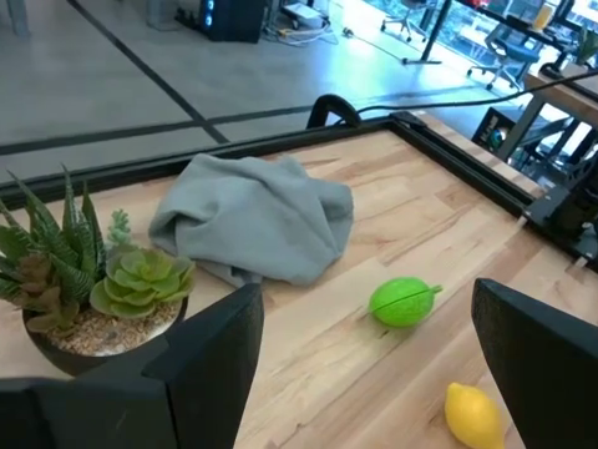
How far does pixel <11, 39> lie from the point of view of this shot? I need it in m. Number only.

2.51

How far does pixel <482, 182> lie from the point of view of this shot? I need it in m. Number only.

0.70

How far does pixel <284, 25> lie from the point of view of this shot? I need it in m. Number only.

4.08

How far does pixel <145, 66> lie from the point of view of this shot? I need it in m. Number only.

2.70

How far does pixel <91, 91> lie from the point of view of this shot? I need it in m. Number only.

2.32

